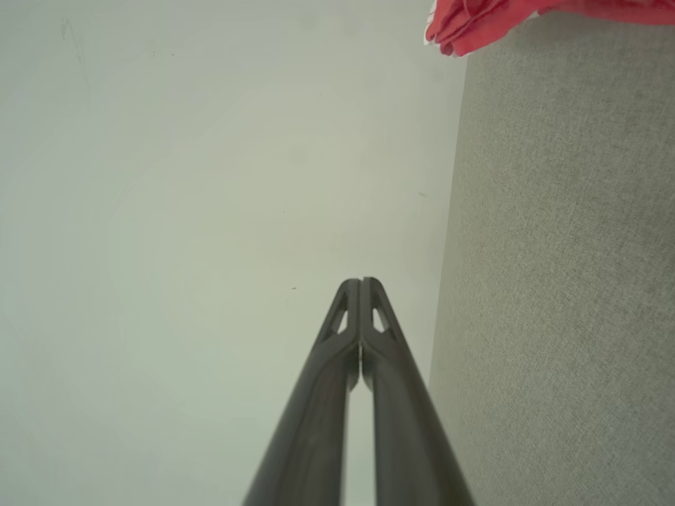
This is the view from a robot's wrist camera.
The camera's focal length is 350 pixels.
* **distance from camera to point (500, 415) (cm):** 27.0
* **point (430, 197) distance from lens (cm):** 58.3
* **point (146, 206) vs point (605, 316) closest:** point (605, 316)
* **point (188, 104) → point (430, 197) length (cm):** 39.7
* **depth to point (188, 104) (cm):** 54.9
